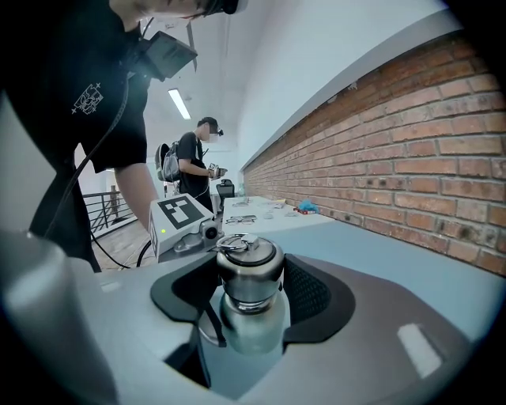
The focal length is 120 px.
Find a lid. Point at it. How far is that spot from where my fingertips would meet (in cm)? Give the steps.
Where the fingertips would meet: pixel (245, 256), depth ≈ 10.7 cm
Lid: pixel (245, 249), depth ≈ 7.9 cm
Ahead = object depth - fingertip depth = 7.9 - 10.7 = -2.8 cm
Right of the fingertips ≈ 0.2 cm
Down from the fingertips ≈ -1.9 cm
Total distance = sqrt(ahead^2 + right^2 + down^2) = sqrt((-2.8)^2 + 0.2^2 + (-1.9)^2) = 3.4 cm
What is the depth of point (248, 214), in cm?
78.5
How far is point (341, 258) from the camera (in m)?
0.272
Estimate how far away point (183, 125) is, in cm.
338.5
